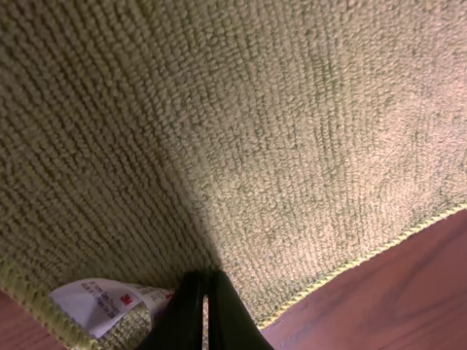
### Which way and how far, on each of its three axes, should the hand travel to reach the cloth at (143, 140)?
left 0.01 metres, then up 0.05 metres, then back 0.01 metres

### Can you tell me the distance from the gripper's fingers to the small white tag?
0.03 metres

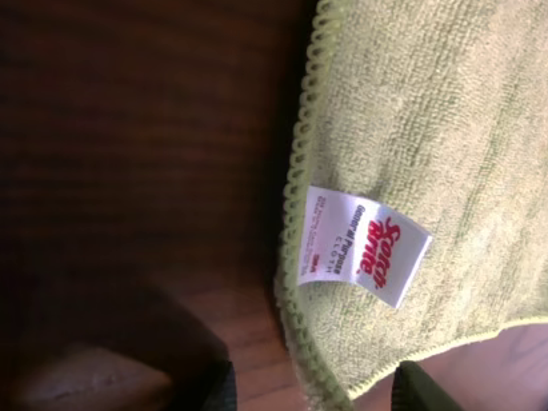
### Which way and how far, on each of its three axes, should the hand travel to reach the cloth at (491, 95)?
right 0.05 metres, then up 0.05 metres, then forward 0.06 metres

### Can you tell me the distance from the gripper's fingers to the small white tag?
0.03 metres

